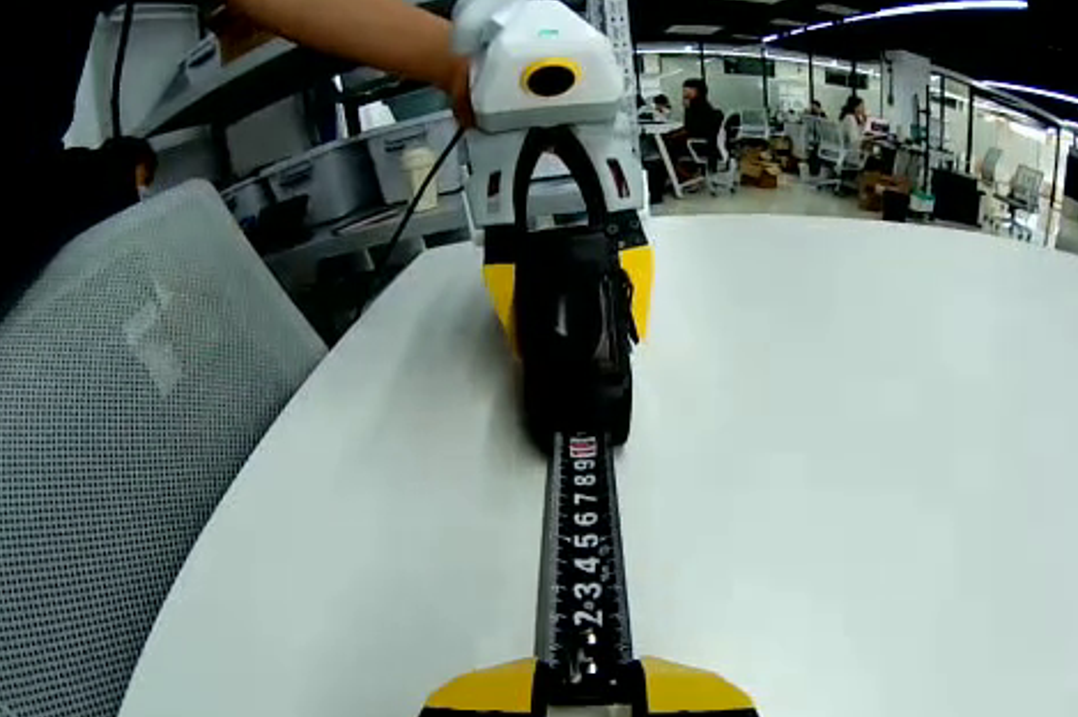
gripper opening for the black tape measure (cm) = 2.5
